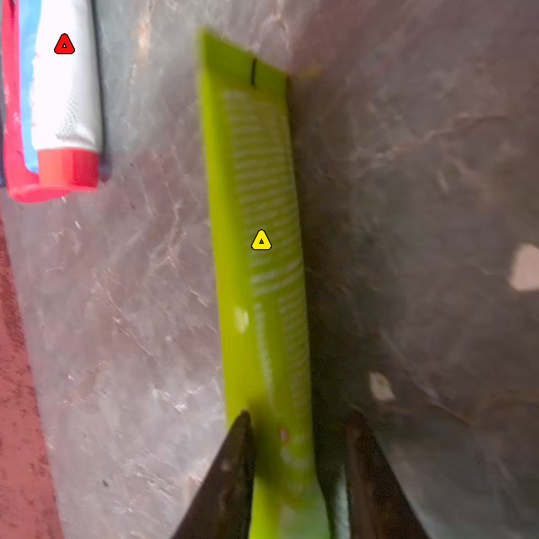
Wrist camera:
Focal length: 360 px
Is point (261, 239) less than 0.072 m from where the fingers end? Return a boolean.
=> true
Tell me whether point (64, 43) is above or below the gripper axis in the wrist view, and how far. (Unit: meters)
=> 0.082 m up
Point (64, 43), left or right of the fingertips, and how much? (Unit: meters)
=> 0.115 m left
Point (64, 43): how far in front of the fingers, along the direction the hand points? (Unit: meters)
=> ~0.135 m
